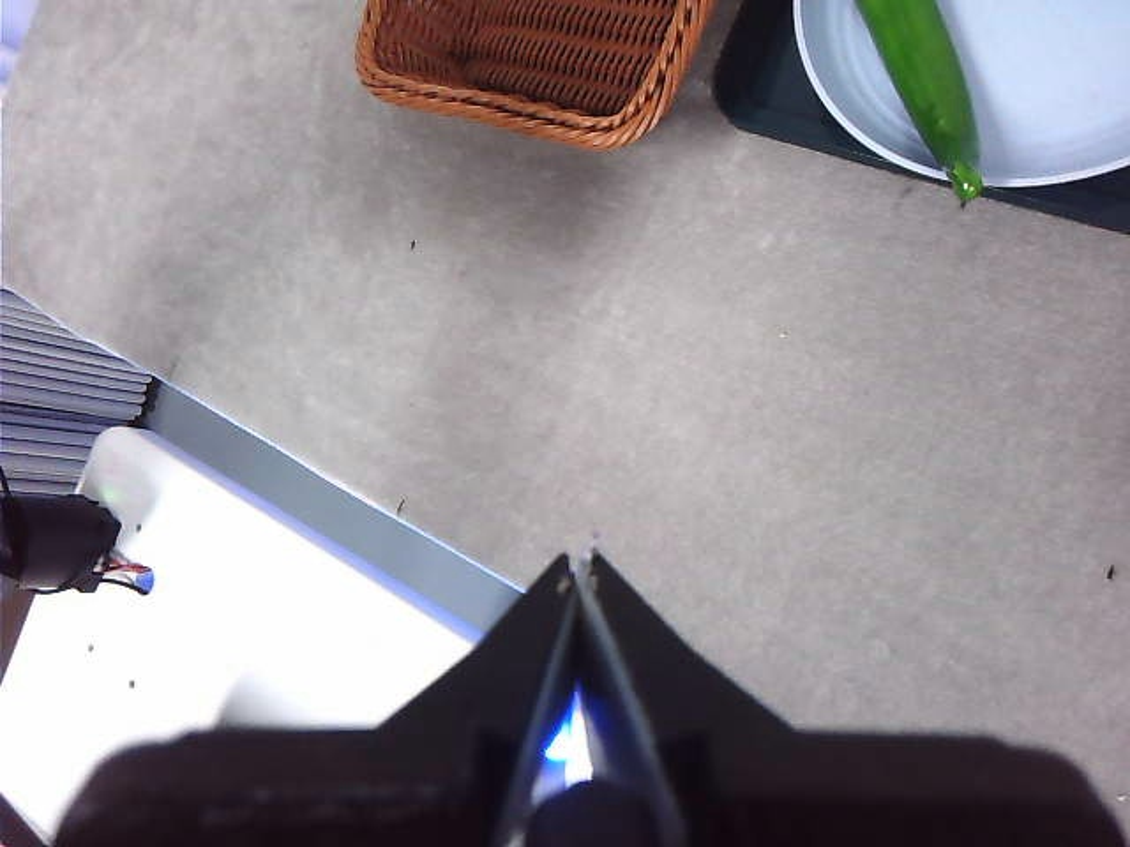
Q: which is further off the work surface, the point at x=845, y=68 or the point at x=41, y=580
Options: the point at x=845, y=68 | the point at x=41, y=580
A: the point at x=41, y=580
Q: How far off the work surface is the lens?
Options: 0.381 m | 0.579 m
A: 0.381 m
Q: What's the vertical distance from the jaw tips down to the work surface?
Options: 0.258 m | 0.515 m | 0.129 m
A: 0.258 m
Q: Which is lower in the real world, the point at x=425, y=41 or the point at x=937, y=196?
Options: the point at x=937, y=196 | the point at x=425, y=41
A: the point at x=937, y=196
